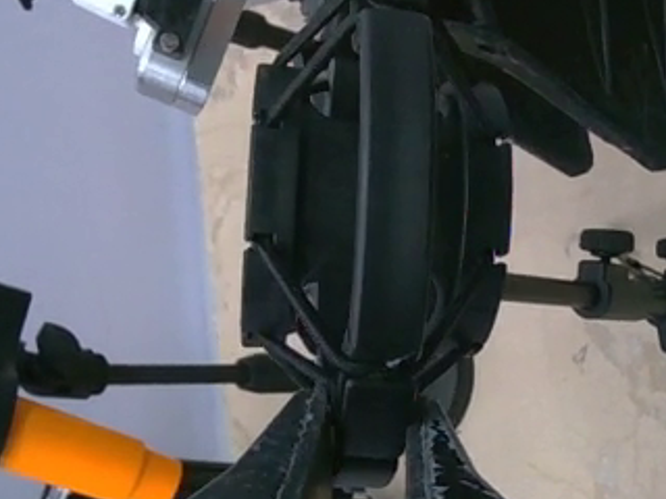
What's the z-distance of the spot at pixel (78, 477) from the camera? A rough figure will do.
Answer: 409 mm.
The spot at pixel (535, 13) farther than the spot at pixel (479, 252) by? A rough figure will do.
Answer: 133 mm.
What's the as-the-crow-flies distance from the spot at pixel (78, 477) to the spot at pixel (130, 227)? A rough figure will do.
Answer: 430 mm.
Which has the larger distance to the camera, the spot at pixel (596, 265) or the spot at pixel (130, 227)?
Answer: The spot at pixel (130, 227).
From this vantage point, how far off is the spot at pixel (325, 317)? A rough figure will do.
Answer: 125 mm.
For this image, determine the depth of the spot at pixel (463, 306). A rough figure will do.
Answer: 135 mm.
